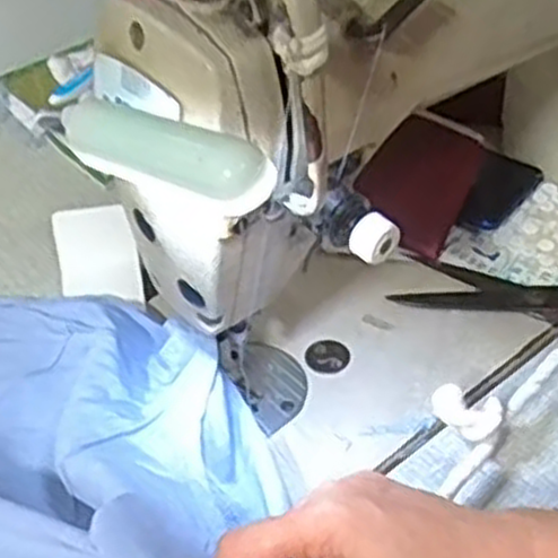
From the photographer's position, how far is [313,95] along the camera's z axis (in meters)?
0.30

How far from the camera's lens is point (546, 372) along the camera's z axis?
43.6 cm

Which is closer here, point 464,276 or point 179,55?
point 179,55

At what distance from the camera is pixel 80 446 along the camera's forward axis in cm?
39.5

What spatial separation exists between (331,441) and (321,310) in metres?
0.10

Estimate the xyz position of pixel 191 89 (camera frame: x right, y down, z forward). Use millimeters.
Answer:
(-30, -65, 307)

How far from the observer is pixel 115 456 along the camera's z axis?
1.261 ft

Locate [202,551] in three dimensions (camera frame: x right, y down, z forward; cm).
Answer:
(-3.0, 10.8, 34.4)

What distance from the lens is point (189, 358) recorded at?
0.44 metres

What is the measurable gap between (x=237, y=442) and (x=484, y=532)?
0.466 ft

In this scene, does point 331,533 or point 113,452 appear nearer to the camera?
point 331,533

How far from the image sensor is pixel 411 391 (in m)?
0.46

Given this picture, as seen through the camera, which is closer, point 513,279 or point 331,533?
point 331,533

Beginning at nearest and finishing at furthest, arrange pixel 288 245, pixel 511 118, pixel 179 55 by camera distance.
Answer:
pixel 179 55 → pixel 288 245 → pixel 511 118

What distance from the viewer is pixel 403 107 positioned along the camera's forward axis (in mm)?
364

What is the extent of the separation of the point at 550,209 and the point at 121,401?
0.30 meters

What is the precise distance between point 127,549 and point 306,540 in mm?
66

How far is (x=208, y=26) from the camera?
30.6cm

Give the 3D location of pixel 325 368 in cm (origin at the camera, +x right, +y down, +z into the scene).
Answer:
(2.6, 4.9, 47.5)

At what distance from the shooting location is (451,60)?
364 mm

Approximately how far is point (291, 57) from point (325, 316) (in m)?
0.24

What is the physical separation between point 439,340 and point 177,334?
14.8cm

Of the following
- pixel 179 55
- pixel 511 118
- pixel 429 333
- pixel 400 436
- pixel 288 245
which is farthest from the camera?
pixel 511 118
